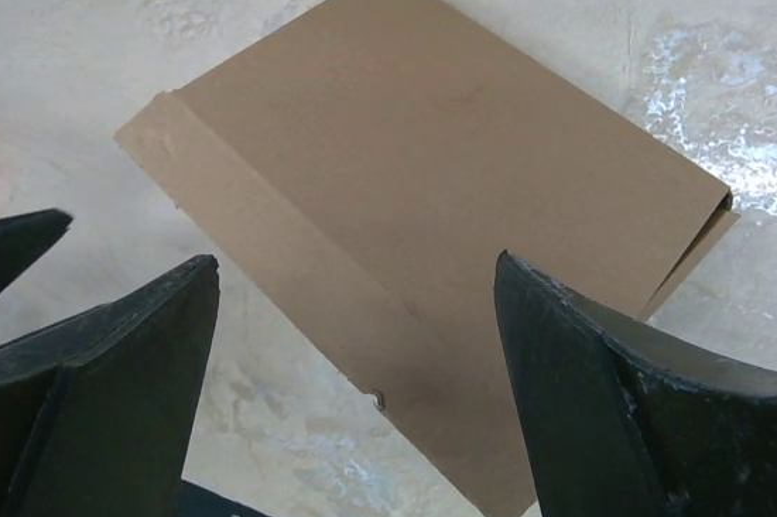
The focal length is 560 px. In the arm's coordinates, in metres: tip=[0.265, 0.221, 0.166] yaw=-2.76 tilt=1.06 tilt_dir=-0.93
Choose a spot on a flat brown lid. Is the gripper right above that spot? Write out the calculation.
Flat brown lid: at (433, 177)
Where the gripper would land: (412, 267)
Offset right in the image: about 0.001 m
Offset up in the image: about 0.035 m
Image right, in the arm's axes = (cos(yaw), sin(yaw)) = (cos(-2.76), sin(-2.76)) = (-0.928, -0.372)
Image up, in the arm's axes = (-sin(yaw), cos(yaw)) = (0.372, -0.928)
Move = offset right * image right + offset up * image up = 0.001 * (-0.928, -0.372) + 0.035 * (0.372, -0.928) = (0.012, -0.033) m
Target = tip + move = (0.265, 0.221) + (0.012, -0.033) = (0.277, 0.188) m
Distance to move = sqrt(0.012^2 + (-0.033)^2) = 0.035 m
Lined up (within 0.02 m)? 0.035 >= 0.02, so no
